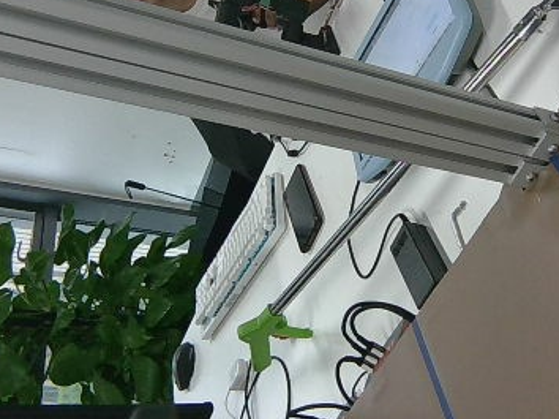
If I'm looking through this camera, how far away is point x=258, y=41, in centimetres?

It's 48.3 centimetres away.

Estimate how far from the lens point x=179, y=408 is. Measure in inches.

Looks like 42.6 inches.

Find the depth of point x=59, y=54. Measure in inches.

It's 17.7 inches away.

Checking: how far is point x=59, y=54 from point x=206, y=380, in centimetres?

Roughly 123.0 centimetres in a straight line.

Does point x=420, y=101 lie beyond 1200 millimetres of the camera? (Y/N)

N

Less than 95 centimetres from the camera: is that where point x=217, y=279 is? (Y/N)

N

